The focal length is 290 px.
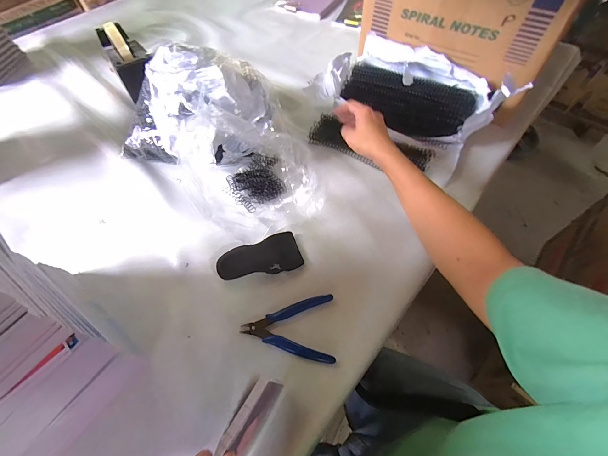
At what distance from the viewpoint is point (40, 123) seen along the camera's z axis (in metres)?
0.633

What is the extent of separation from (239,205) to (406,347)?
93.6 cm

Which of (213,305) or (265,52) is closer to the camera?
(213,305)

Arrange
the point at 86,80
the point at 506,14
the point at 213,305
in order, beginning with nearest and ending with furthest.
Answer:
the point at 213,305 < the point at 506,14 < the point at 86,80

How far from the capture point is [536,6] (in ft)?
1.371

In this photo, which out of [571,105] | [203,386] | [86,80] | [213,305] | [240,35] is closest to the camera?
[203,386]

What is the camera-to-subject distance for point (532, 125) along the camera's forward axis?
1708 millimetres

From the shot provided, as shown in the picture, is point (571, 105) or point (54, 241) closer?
point (54, 241)

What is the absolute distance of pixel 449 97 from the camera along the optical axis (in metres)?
0.514

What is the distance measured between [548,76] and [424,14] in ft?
1.107

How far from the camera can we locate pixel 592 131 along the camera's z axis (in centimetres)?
164.5

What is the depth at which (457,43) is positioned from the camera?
506mm

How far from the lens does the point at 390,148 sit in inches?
15.91

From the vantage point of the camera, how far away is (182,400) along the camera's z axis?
34.2 cm

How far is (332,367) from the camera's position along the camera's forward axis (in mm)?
351

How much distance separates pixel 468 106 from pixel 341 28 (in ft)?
1.495

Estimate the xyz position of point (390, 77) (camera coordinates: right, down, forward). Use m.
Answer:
(0.163, -0.285, 0.550)

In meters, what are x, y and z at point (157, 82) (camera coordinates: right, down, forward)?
(-0.218, -0.216, 0.432)

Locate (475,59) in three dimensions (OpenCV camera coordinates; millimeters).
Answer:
(302, -296, 510)

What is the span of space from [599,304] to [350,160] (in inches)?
15.43

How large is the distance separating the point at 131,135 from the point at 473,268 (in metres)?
0.585

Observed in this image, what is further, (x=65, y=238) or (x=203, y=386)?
(x=65, y=238)

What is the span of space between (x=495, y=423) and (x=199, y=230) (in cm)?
42.7
